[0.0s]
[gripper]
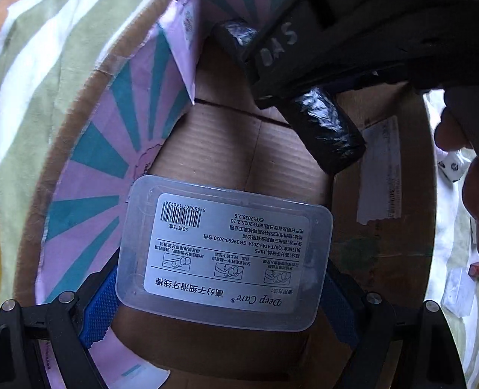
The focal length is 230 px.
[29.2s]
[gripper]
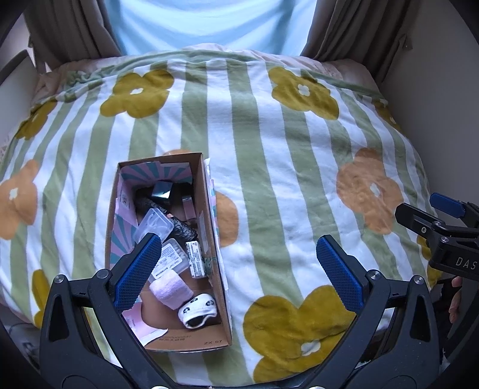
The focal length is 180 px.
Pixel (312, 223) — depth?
0.388 meters
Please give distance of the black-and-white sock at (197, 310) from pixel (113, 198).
0.226 meters
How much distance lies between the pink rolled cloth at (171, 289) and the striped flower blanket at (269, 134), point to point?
0.416 meters
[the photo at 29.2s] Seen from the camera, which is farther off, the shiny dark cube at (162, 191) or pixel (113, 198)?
the shiny dark cube at (162, 191)
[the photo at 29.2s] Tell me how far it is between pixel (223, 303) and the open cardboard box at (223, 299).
0.006 meters
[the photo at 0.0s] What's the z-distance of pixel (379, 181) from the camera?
0.123 meters
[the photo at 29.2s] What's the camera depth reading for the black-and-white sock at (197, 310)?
0.235 meters
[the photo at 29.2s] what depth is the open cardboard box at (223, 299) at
0.205 meters
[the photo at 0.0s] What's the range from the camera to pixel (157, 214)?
0.083 meters
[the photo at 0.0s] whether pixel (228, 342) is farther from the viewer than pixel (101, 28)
no
